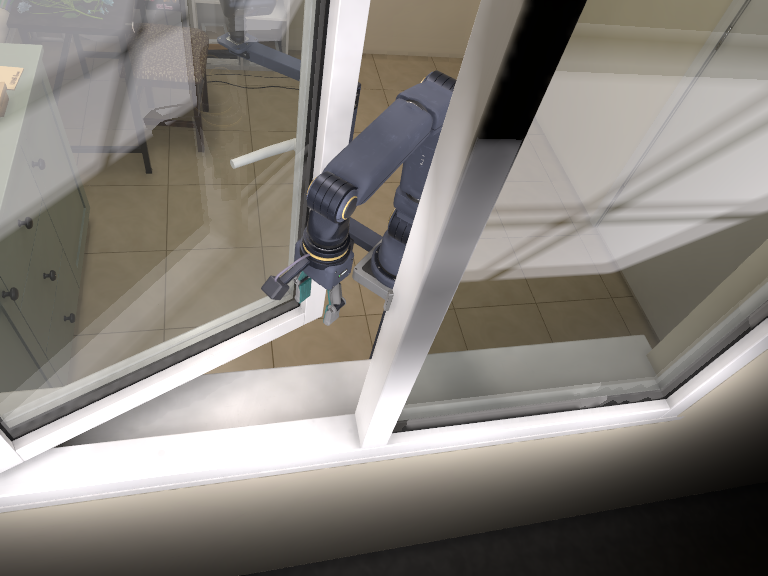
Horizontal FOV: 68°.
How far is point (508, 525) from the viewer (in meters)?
1.937

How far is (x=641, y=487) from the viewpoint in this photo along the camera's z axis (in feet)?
6.116

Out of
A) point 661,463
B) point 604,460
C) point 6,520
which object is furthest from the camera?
point 661,463

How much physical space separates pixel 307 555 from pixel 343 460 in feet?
2.530

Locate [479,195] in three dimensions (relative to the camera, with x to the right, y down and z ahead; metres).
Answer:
(0.095, -0.092, 0.568)

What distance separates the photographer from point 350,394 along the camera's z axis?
1.197 meters

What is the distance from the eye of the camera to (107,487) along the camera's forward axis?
3.220 ft

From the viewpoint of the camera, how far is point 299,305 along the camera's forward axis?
1.183m

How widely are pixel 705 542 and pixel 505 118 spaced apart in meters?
2.177

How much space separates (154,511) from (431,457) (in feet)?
1.839

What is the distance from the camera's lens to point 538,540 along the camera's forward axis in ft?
6.475

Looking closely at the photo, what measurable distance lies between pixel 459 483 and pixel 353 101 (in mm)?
971

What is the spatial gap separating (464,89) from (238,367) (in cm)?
181.4

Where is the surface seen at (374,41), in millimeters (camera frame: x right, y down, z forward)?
(-59, -1528, 3554)

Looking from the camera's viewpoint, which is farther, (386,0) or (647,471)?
(386,0)

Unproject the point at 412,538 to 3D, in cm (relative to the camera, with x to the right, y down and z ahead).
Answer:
(9.0, 78.7, 180.2)

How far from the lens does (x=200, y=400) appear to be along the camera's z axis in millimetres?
1133

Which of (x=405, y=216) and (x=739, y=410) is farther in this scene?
(x=739, y=410)

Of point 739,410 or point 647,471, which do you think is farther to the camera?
point 647,471

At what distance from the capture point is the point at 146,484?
39.58 inches

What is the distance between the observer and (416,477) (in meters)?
1.288

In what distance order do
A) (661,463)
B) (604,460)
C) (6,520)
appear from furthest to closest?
1. (661,463)
2. (604,460)
3. (6,520)

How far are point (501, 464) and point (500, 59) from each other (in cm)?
108.0
